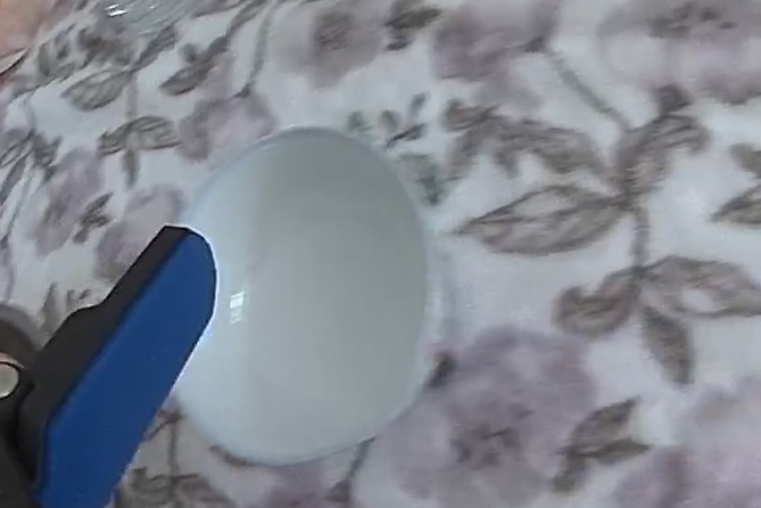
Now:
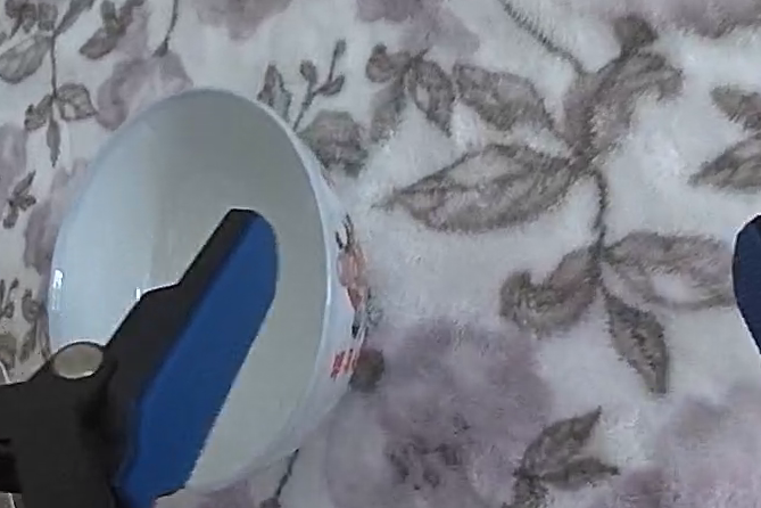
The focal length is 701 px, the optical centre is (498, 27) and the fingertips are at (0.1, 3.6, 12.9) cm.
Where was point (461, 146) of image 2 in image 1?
[526, 186]
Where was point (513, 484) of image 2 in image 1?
[560, 461]
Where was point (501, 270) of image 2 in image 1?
[556, 286]
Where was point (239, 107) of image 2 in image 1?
[349, 147]
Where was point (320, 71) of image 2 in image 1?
[400, 119]
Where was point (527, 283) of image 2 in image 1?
[578, 296]
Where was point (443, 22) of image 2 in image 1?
[510, 83]
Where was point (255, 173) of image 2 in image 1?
[361, 204]
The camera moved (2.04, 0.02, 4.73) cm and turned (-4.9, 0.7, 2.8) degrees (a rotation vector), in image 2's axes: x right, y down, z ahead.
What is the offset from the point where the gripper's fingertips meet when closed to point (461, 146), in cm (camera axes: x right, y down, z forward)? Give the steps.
In image 1: (526, 186)
Lens distortion: small
Corrected for the turn = (526, 186) rotated by (4.9, -0.7, -2.8) degrees = (523, 123)
Disparity in x = 523 − 461 = 62 px
Pixels from centre = 523 − 498 = 25 px
Depth = (focal length × move right − pixels from centre × move ahead) / disparity = (701 × 2.04 − 25 × 4.73) / 62 = (1430.04 − 118.25) / 62 = 1311.79 / 62 = 21.2 cm
Right of the camera = (x − centre x) × depth / focal length = (461 − 498) × 21.2 / 701 = -1.1 cm
Down from the camera = (y − centre y) × depth / focal length = (146 − 27) × 21.2 / 701 = 3.6 cm
Offset = (right, down, depth) − fingertips = (-1.1, 3.6, 21.2) − (0.1, 3.6, 12.9) = (-1.2, 0.0, 8.3) cm
Between the fingers? no
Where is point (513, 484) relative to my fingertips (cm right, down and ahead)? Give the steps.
In image 1: (560, 461)
Lens distortion: significant, but it mostly cancels in the depth
Corrected for the turn = (560, 461) rotated by (4.9, -0.7, -2.8) degrees = (567, 379)
Disparity in y = 379 − 484 = -105 px
Pixels from centre = 379 − 27 = 352 px
Depth = (focal length × move down − pixels from centre × move ahead) / disparity = (701 × 0.02 − 352 × 4.73) / (-105) = (14.02 − 1664.96) / (-105) = -1650.94 / (-105) = 15.7 cm
Right of the camera ≈ 0.4 cm
Down from the camera ≈ 12.1 cm
Offset = (right, down, depth) − fingertips = (0.4, 12.1, 15.7) − (0.1, 3.6, 12.9) = (0.3, 8.5, 2.8) cm
Between the fingers? no
